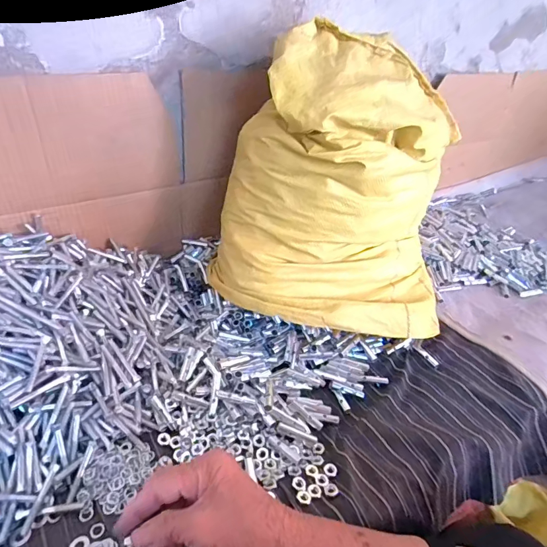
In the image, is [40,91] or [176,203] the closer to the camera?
[40,91]

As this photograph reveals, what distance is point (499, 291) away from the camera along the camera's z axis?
2.380ft

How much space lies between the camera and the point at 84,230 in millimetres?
564

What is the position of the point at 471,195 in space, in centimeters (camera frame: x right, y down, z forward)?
(51.7, -20.5, 103.8)

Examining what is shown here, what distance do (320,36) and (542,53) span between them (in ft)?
2.33

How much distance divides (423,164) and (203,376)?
14.68 inches

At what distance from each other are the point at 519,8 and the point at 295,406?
856 mm

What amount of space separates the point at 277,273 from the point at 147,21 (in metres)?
0.34

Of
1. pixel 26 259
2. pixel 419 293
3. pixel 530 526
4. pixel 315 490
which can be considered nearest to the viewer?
pixel 315 490

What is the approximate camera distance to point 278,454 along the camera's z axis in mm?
423

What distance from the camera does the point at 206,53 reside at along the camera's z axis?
0.53 m

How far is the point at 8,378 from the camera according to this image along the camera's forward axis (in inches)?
16.11

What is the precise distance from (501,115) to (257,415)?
0.93 meters

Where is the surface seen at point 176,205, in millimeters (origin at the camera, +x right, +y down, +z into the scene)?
(-153, -107, 627)

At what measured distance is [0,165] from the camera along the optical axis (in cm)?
46.2

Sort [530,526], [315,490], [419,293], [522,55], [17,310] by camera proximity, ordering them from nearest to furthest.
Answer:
[315,490] → [17,310] → [419,293] → [530,526] → [522,55]

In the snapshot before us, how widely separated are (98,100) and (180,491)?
0.45m

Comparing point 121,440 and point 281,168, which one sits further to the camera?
point 281,168

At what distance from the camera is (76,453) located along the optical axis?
401 millimetres

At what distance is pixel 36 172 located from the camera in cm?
48.8

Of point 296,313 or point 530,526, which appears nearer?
point 296,313

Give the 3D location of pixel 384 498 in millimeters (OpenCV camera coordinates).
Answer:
(110, 223, 394)

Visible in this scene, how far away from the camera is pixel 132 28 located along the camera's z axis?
0.47 meters
